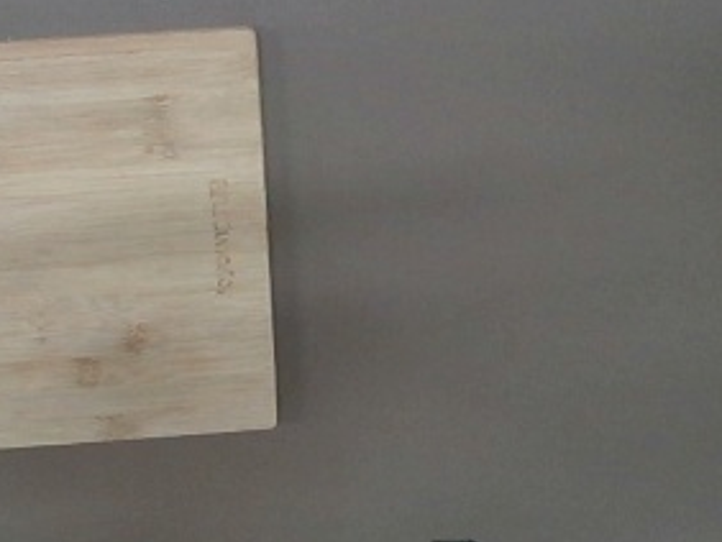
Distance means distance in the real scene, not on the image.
**Question:** If I drew a straight line from the spot at pixel (346,111) to the spot at pixel (385,67), how long would it be?
**Answer:** 3.3cm

**Question:** How far back from the lens is the spot at pixel (234,95)?
**Answer:** 54.0cm

**Question:** distance camera the spot at pixel (556,274)
**Answer:** 62.0cm

